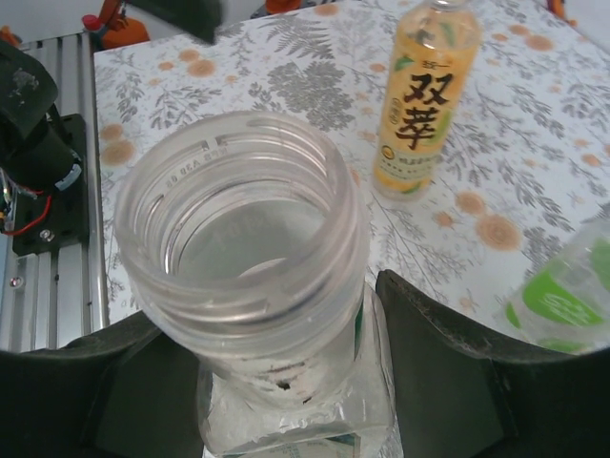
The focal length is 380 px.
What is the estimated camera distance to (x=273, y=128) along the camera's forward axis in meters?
0.093

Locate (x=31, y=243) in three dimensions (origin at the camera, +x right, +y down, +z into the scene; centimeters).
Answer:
(-27.6, 1.6, 37.3)

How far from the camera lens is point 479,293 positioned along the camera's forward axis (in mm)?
341

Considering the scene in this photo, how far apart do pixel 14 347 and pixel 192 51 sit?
1.478ft

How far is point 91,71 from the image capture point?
0.546 m

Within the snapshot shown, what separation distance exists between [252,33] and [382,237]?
0.410 m

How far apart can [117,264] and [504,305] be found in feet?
1.201

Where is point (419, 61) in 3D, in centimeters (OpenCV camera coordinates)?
(8.1, -11.9, 26.8)

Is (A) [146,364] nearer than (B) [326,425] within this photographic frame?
Yes

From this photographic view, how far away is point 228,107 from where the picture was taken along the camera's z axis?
19.28 inches

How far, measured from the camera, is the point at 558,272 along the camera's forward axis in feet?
0.792

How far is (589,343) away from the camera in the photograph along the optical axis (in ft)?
0.830

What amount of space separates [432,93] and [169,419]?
277mm

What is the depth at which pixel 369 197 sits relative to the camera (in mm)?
404

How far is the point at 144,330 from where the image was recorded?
3.29 inches

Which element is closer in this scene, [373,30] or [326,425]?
[326,425]

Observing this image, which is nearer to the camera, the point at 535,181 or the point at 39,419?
the point at 39,419
